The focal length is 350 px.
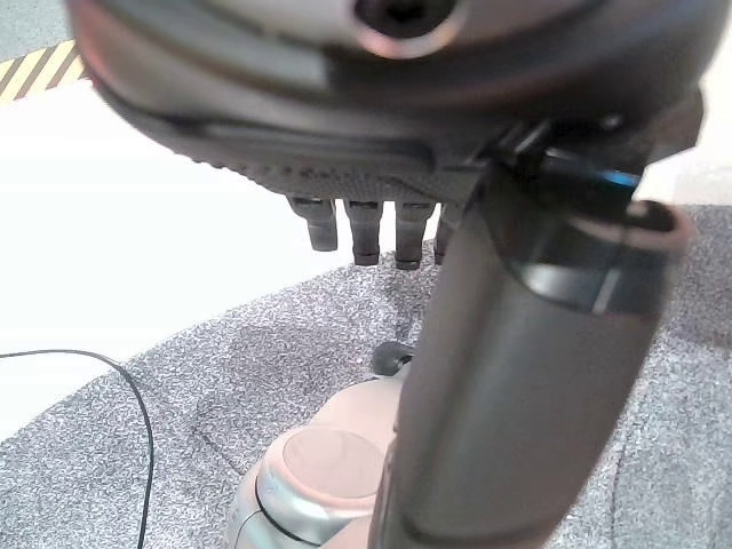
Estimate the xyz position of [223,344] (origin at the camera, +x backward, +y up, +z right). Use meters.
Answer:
(-0.510, -0.082, -0.232)

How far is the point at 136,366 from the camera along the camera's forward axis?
510 mm

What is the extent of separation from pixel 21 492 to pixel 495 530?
746 mm

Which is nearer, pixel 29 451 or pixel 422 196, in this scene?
pixel 422 196

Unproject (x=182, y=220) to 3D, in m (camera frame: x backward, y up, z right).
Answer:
(-0.525, 0.104, -0.301)

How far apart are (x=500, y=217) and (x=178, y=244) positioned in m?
0.571

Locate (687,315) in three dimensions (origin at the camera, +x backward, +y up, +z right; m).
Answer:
(-0.498, -0.037, 0.443)

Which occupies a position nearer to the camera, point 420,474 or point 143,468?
point 420,474

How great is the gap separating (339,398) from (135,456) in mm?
447

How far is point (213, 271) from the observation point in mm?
518

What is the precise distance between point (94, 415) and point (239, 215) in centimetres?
36.1

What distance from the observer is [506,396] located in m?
0.057

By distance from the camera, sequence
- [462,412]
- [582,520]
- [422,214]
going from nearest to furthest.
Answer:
[462,412]
[422,214]
[582,520]

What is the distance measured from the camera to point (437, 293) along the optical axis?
0.068 m

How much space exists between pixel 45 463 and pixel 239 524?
0.564m

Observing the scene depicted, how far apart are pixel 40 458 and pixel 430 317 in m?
0.714

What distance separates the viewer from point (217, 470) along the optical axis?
497mm

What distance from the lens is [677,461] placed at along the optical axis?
48.5cm

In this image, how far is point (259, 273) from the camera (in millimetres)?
516

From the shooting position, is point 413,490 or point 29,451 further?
point 29,451

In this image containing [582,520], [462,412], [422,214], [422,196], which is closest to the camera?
[462,412]

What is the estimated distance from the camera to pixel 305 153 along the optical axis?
0.199ft

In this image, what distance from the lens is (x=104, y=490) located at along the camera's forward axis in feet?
1.635
